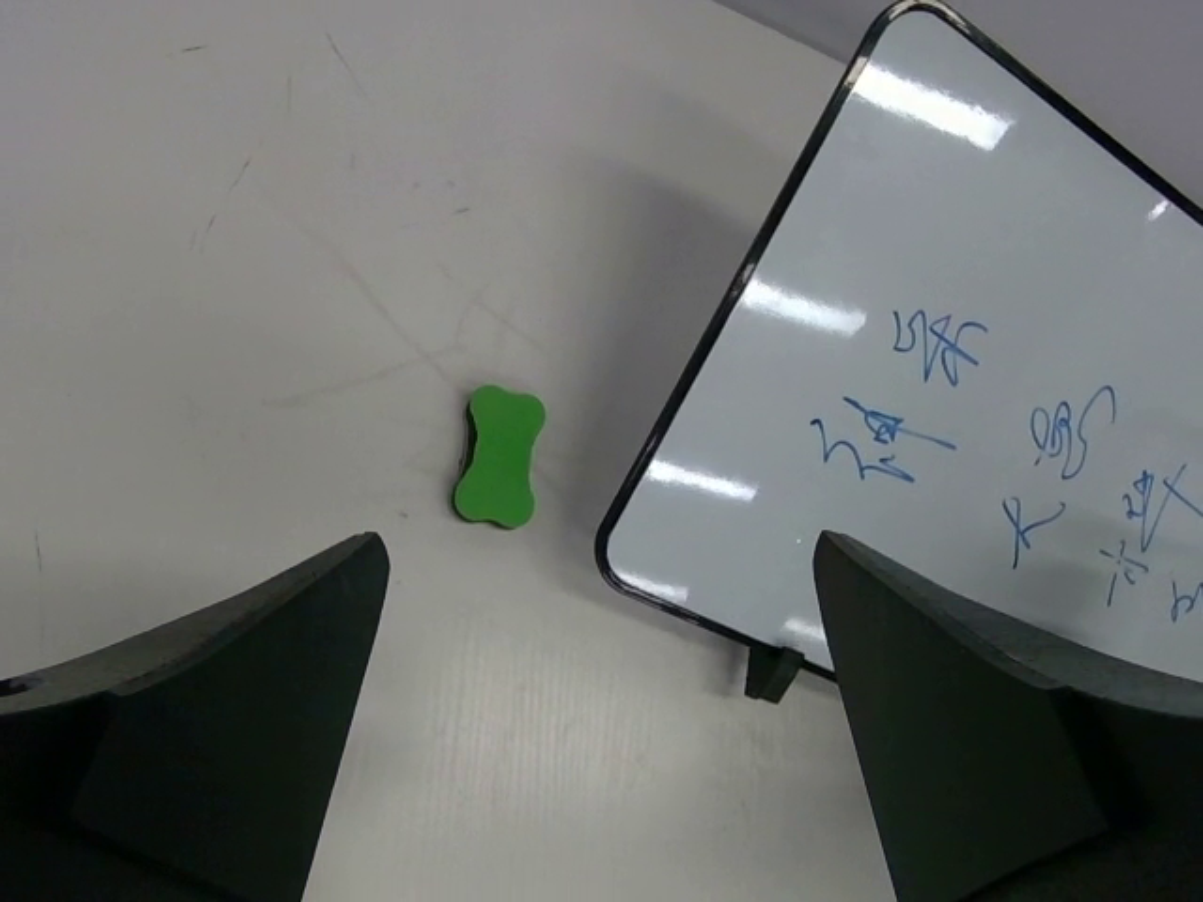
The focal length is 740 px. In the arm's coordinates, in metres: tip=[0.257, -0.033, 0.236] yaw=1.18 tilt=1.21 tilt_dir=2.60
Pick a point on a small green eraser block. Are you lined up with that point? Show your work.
Small green eraser block: at (495, 493)
Spot straight below the gripper: (430, 628)
Offset right in the image ≈ 0.026 m
Offset up in the image ≈ 0.066 m
Image right, in the arm's axes = (cos(yaw), sin(yaw)) = (cos(1.18), sin(1.18)) = (0.381, 0.925)
Image up, in the arm's axes = (-sin(yaw), cos(yaw)) = (-0.925, 0.381)
Move = offset right × image right + offset up × image up = 0.026 × (0.381, 0.925) + 0.066 × (-0.925, 0.381) = (-0.051, 0.049) m
New position = tip + move = (0.257, -0.033) + (-0.051, 0.049) = (0.206, 0.016) m
Distance to move = √((-0.051)² + 0.049²) = 0.071 m
Lined up (within 0.02 m)? 0.071 ≥ 0.02, so no
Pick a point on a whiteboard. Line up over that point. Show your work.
Whiteboard: at (946, 367)
Spot straight below the gripper: (430, 628)
Offset right in the image ≈ 0.217 m
Offset up in the image ≈ 0.119 m
Image right, in the arm's axes = (cos(yaw), sin(yaw)) = (cos(1.18), sin(1.18)) = (0.381, 0.925)
Image up, in the arm's axes = (-sin(yaw), cos(yaw)) = (-0.925, 0.381)
Move = offset right × image right + offset up × image up = 0.217 × (0.381, 0.925) + 0.119 × (-0.925, 0.381) = (-0.027, 0.246) m
New position = tip + move = (0.257, -0.033) + (-0.027, 0.246) = (0.230, 0.213) m
Distance to move = √((-0.027)² + 0.246²) = 0.247 m
Lined up already (within 0.02 m)? 0.247 ≥ 0.02, so no
